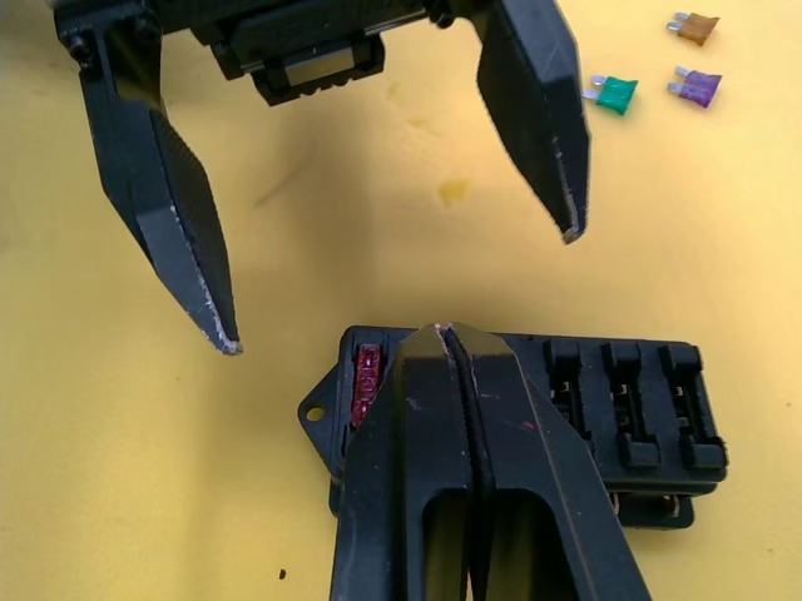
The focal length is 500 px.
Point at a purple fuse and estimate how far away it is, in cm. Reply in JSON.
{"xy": [699, 87], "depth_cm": 19.3}
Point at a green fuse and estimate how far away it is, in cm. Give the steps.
Location: (617, 93)
Edge pixels: (591, 80), (630, 98)
Size in the image = sqrt((630 - 591)^2 + (98 - 80)^2) = 43 px
Physical size: about 1.7 cm
Depth = focal length * physical size / size in the image = 500 * 1.7 / 43 = 19.8 cm
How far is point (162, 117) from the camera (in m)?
0.102
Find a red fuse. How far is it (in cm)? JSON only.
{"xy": [369, 357], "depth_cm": 12.9}
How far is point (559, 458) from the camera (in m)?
0.063
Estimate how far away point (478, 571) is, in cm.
6.4
